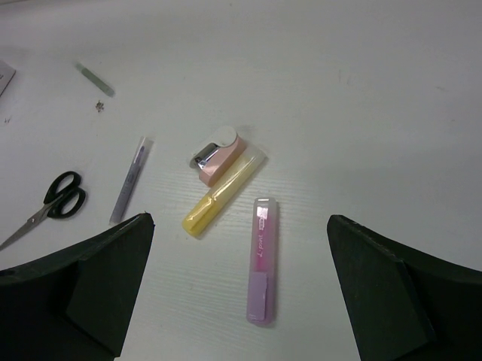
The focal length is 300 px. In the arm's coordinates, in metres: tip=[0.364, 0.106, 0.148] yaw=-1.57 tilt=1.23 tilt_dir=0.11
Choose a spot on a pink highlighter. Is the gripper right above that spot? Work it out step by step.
Pink highlighter: at (260, 310)
Where the gripper would land: (288, 253)
Gap right in the picture ≈ -0.026 m
Gap up in the picture ≈ -0.049 m
Picture right, in the arm's axes = (cos(yaw), sin(yaw)) = (cos(-1.57), sin(-1.57)) = (0.001, -1.000)
Picture up, in the arm's axes = (-sin(yaw), cos(yaw)) = (1.000, 0.001)
Move = gap right × picture right + gap up × picture up = -0.026 × (0.001, -1.000) + (-0.049) × (1.000, 0.001) = (-0.049, 0.026) m
Goal = tip + move = (0.364, 0.106) + (-0.049, 0.026) = (0.315, 0.132) m
Distance to move = √((-0.049)² + 0.026²) = 0.055 m
Lined up (within 0.02 m)? 0.055 ≥ 0.02, so no
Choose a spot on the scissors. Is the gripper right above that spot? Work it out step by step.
Scissors: at (56, 201)
Where the gripper would land: (288, 253)
Gap right in the picture ≈ -0.306 m
Gap up in the picture ≈ 0.078 m
Picture right, in the arm's axes = (cos(yaw), sin(yaw)) = (cos(-1.57), sin(-1.57)) = (0.001, -1.000)
Picture up, in the arm's axes = (-sin(yaw), cos(yaw)) = (1.000, 0.001)
Move = gap right × picture right + gap up × picture up = -0.306 × (0.001, -1.000) + 0.078 × (1.000, 0.001) = (0.078, 0.306) m
Goal = tip + move = (0.364, 0.106) + (0.078, 0.306) = (0.442, 0.412) m
Distance to move = √(0.078² + 0.306²) = 0.316 m
Lined up (within 0.02 m)? 0.316 ≥ 0.02, so no
